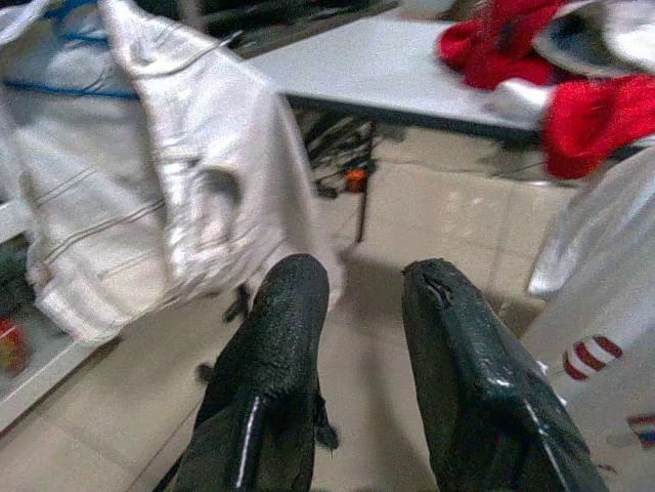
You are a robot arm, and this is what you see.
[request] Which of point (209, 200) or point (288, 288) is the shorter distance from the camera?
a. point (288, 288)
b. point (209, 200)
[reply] a
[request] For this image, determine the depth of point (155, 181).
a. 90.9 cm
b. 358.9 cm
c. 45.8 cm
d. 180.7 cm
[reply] c
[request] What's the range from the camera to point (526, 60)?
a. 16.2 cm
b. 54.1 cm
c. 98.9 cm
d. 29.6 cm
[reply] b
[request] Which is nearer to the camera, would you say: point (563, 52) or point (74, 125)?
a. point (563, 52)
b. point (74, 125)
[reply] b
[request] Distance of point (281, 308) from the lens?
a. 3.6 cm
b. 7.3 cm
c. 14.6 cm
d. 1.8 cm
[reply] b
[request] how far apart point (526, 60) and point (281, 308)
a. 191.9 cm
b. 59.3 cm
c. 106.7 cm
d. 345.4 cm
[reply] b
